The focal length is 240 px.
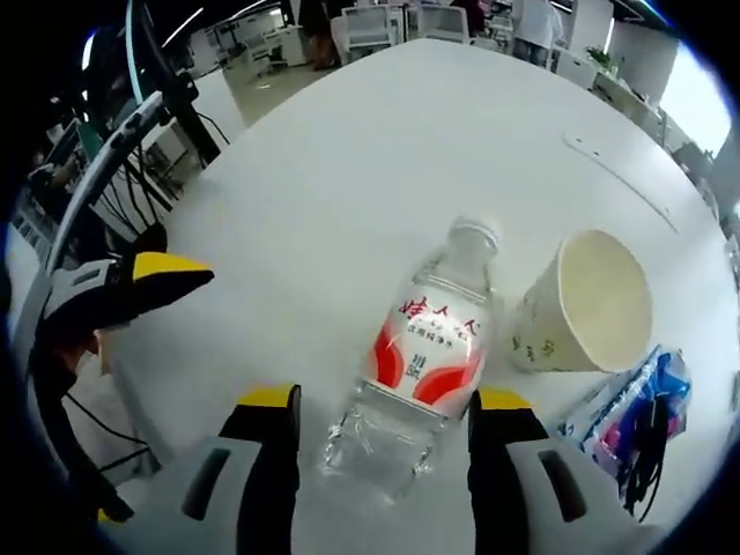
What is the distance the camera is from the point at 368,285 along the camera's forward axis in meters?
0.166

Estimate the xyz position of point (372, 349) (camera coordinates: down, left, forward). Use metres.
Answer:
(0.030, 0.004, 0.104)

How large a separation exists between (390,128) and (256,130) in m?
0.208

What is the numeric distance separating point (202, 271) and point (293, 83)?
10.869ft

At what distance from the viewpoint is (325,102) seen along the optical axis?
29.1cm

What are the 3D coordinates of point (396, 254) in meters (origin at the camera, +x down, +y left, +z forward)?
(-0.019, -0.010, 0.174)

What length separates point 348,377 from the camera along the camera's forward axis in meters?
0.143

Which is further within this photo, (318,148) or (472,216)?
(318,148)

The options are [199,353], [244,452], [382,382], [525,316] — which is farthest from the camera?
[199,353]

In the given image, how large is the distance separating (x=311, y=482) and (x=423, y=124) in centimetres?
35.6

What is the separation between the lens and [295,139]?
25.0 centimetres

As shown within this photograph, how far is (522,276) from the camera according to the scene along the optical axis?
160 millimetres

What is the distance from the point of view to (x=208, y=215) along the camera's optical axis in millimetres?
212

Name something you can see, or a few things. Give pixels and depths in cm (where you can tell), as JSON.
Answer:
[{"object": "white table", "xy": [347, 150], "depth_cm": 22.9}, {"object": "blue packet", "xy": [636, 411]}, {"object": "paper cup", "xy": [584, 303], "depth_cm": 11.1}, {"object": "clear water bottle", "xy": [422, 347]}, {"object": "thin strip", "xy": [619, 174]}]

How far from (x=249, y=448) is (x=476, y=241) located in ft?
0.452

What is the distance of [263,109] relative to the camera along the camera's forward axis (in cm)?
187.8

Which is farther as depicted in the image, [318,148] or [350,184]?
[318,148]

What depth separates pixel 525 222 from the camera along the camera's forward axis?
7.05 inches
